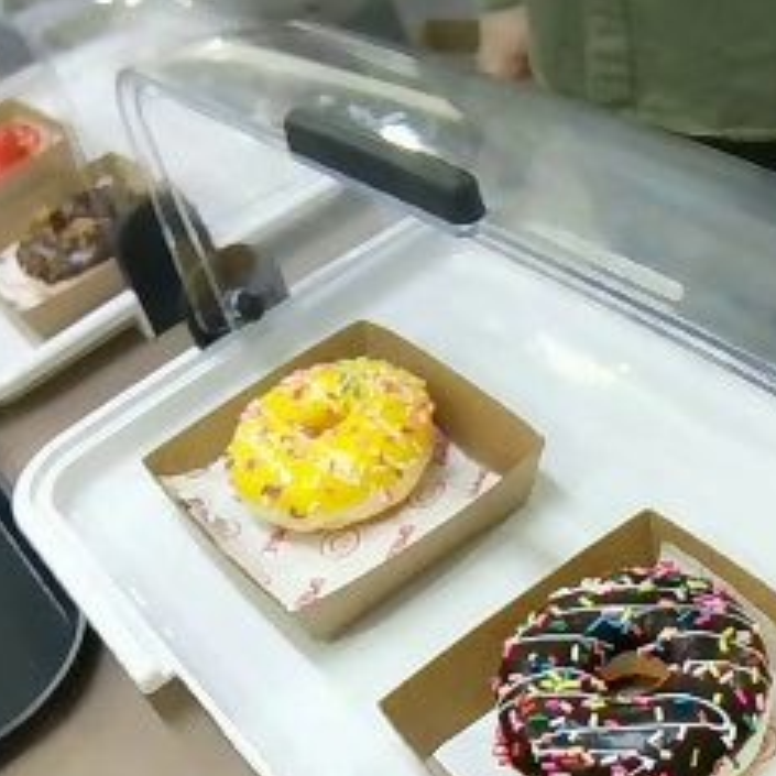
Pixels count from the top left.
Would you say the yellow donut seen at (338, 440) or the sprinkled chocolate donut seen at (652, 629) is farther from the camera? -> The yellow donut
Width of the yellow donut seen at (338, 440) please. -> 3.6 in
